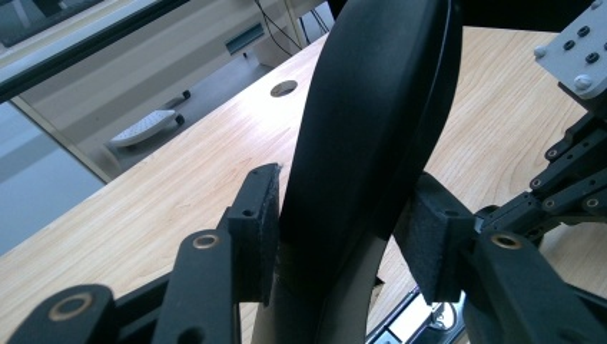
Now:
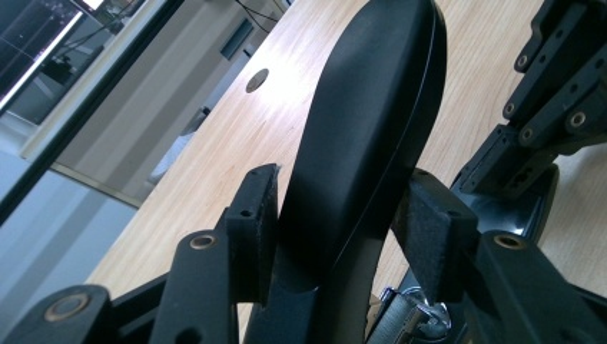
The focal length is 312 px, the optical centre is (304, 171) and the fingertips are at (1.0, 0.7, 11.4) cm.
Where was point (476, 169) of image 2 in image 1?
[499, 219]
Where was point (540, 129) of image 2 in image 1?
[561, 202]
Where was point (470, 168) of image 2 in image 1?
[493, 217]
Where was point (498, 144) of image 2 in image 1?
[524, 205]
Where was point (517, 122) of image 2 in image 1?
[539, 193]
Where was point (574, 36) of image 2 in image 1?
[597, 149]
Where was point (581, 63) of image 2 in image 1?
[601, 168]
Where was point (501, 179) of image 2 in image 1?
[516, 229]
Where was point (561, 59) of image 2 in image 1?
[584, 161]
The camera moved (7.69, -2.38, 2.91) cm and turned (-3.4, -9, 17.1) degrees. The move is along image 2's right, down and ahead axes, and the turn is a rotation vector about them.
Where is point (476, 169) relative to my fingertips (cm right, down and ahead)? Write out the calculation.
Match in image 1: (499, 219)
Lens distortion: small
Without the rotation = (499, 219) rotated by (3.4, 9, -17.1) degrees = (578, 131)
Parallax in x = 578 − 476 = 102 px
Pixels from centre = 578 − 304 = 274 px
Depth = (focal length × move right − pixels from centre × move ahead) / parallax = (312 × 7.69 − 274 × 2.91) / 102 = (2399.28 − 797.34) / 102 = 1601.94 / 102 = 15.7 cm
Right of the camera = (x − centre x) × depth / focal length = (476 − 304) × 15.7 / 312 = 8.7 cm
Down from the camera = (y − centre y) × depth / focal length = (169 − 171) × 15.7 / 312 = -0.1 cm
From the fingertips = (right, down, depth) − fingertips = (8.7, -0.1, 15.7) − (1.0, 0.7, 11.4) = (7.7, -0.8, 4.3) cm
Would the fingertips close on that exact spot? no
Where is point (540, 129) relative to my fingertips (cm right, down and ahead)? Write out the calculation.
Match in image 1: (561, 202)
Lens distortion: small
Without the rotation = (561, 202) rotated by (3.4, 9, -17.1) degrees = (651, 89)
Parallax in x = 651 − 540 = 111 px
Pixels from centre = 651 − 304 = 347 px
Depth = (focal length × move right − pixels from centre × move ahead) / parallax = (312 × 7.69 − 347 × 2.91) / 111 = (2399.28 − 1009.77) / 111 = 1389.51 / 111 = 12.5 cm
Right of the camera = (x − centre x) × depth / focal length = (540 − 304) × 12.5 / 312 = 9.5 cm
Down from the camera = (y − centre y) × depth / focal length = (129 − 171) × 12.5 / 312 = -1.7 cm
From the fingertips = (right, down, depth) − fingertips = (9.5, -1.7, 12.5) − (1.0, 0.7, 11.4) = (8.5, -2.4, 1.1) cm
Would the fingertips close on that exact spot? no
